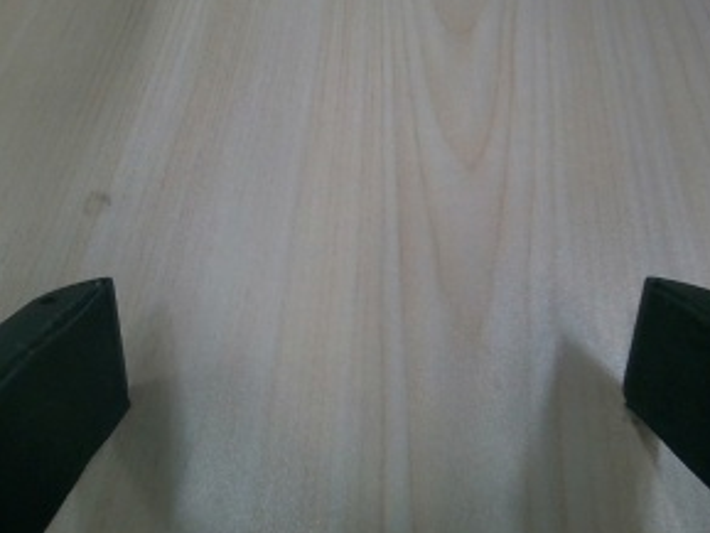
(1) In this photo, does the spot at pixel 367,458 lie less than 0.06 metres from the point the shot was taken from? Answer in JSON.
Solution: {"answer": false}
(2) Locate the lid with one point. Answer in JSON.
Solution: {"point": null}
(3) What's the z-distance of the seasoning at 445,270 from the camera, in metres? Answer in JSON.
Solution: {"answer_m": null}
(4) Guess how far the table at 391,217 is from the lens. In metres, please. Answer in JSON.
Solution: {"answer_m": 0.115}
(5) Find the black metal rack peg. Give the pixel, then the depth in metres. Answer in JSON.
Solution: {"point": null, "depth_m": null}
